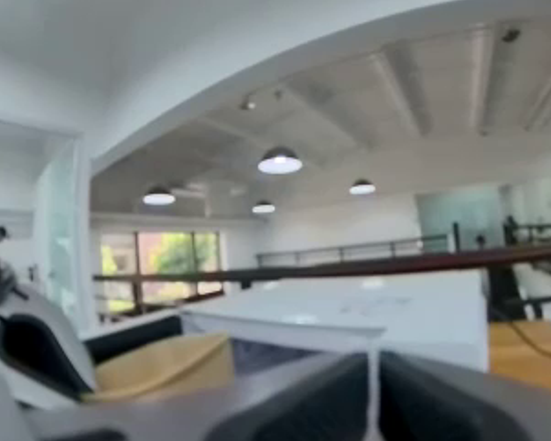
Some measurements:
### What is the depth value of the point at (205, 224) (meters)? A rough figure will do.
6.08

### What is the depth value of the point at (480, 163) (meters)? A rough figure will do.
4.28

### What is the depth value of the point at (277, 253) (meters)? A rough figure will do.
6.72

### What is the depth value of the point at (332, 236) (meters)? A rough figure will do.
5.93

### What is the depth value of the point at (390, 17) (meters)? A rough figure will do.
1.06

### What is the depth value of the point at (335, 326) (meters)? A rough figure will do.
0.27

